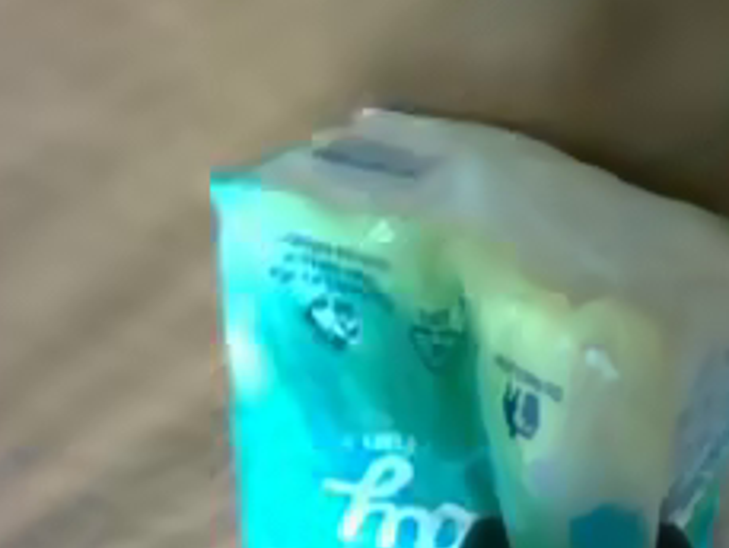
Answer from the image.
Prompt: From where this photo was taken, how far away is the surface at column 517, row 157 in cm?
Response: 10.9 cm

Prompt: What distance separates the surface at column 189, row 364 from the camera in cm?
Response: 15.3 cm

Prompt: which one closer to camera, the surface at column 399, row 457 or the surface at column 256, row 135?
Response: the surface at column 399, row 457

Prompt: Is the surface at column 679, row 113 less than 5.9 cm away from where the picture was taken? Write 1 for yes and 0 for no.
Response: 0

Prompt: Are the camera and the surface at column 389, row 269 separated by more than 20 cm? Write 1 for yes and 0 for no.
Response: 0

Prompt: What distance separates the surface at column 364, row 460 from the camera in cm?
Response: 9.6 cm

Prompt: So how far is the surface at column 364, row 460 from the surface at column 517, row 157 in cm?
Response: 3.6 cm

